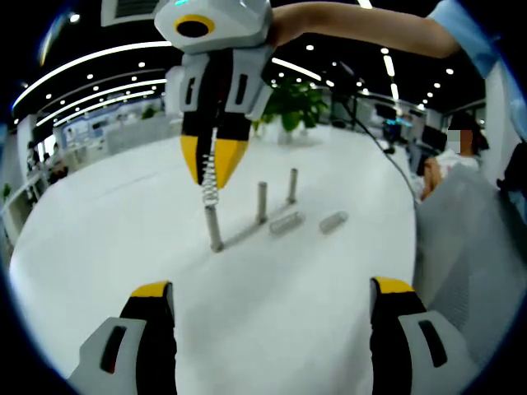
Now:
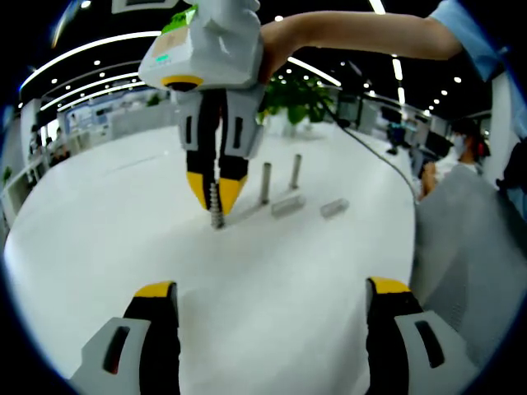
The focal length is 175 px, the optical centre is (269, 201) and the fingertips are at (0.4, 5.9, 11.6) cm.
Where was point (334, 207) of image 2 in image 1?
[333, 221]
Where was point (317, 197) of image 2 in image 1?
[315, 212]
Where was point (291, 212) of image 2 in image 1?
[289, 229]
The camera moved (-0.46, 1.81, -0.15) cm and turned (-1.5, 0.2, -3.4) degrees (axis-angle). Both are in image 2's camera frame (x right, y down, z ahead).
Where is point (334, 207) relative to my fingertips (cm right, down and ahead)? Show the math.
Match in image 1: (333, 221)
Lens distortion: too large to triangulate
Depth by eye ≈ 24.0 cm
Right of the camera ≈ 9.5 cm
Down from the camera ≈ 0.9 cm
From the fingertips = (right, down, depth) - fingertips = (9.5, 0.9, 24.0) - (0.4, 5.9, 11.6) = (9.1, -5.0, 12.4) cm
Between the fingers? no
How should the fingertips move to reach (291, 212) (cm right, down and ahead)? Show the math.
Match in image 1: (289, 229)
Lens distortion: too large to triangulate
Depth by eye ≈ 23.7 cm
Right of the camera = (x - centre x) * depth / focal length = (291 - 269) * 23.7 / 175 = 3.0 cm
Down from the camera = (y - centre y) * depth / focal length = (212 - 201) * 23.7 / 175 = 1.5 cm
From the fingertips = (right, down, depth) - fingertips = (3.0, 1.5, 23.7) - (0.4, 5.9, 11.6) = (2.6, -4.4, 12.1) cm
Between the fingers? no
